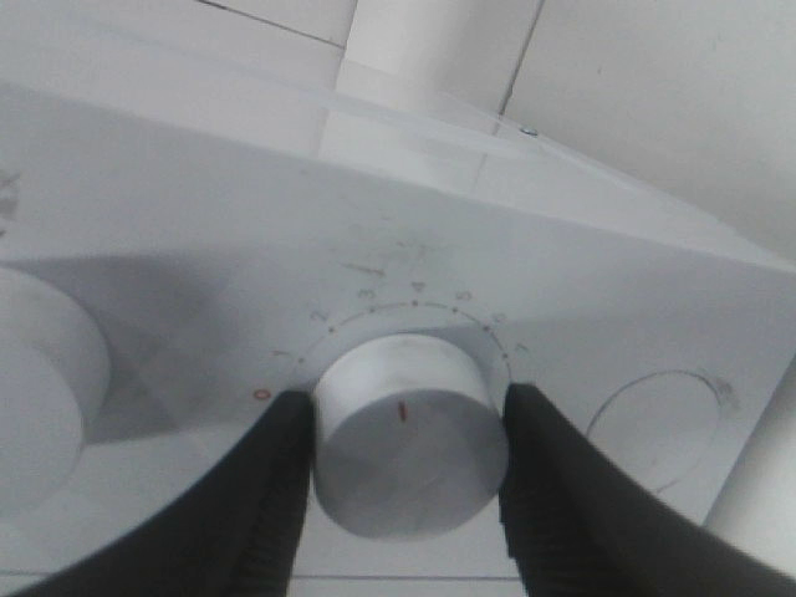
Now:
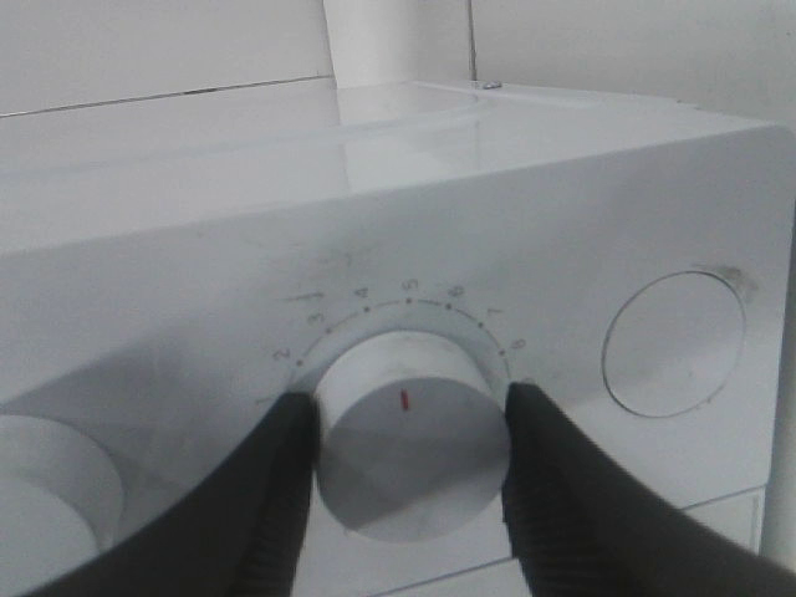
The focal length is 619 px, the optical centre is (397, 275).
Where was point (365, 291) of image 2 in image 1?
[421, 286]
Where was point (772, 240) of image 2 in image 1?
[767, 372]
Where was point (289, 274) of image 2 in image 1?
[360, 243]
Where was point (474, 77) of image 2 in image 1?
[502, 112]
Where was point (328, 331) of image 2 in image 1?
[372, 310]
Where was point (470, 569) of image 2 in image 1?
[392, 575]
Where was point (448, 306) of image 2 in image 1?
[485, 328]
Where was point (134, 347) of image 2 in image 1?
[183, 256]
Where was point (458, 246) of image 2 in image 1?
[519, 277]
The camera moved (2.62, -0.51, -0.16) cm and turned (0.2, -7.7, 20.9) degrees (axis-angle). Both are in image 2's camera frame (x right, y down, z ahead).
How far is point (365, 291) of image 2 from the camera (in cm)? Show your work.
In image 1: (421, 286)
Lens distortion: small
Corrected for the turn = (421, 286) rotated by (-0.2, 7.7, -20.9) degrees = (506, 264)
Parallax in x = 506 - 365 = 141 px
Pixels from centre = 506 - 397 = 109 px
Depth = (focal length * move right - pixels from centre * move ahead) / parallax = (619 * 2.62 - 109 * (-0.16)) / 141 = (1621.78 - (-17.44)) / 141 = 1639.22 / 141 = 11.6 cm
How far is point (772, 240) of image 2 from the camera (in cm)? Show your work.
In image 1: (767, 372)
Lens distortion: small
Corrected for the turn = (767, 372) rotated by (-0.2, 7.7, -20.9) degrees = (901, 216)
Parallax in x = 901 - 772 = 129 px
Pixels from centre = 901 - 397 = 504 px
Depth = (focal length * move right - pixels from centre * move ahead) / parallax = (619 * 2.62 - 504 * (-0.16)) / 129 = (1621.78 - (-80.64)) / 129 = 1702.42 / 129 = 13.2 cm
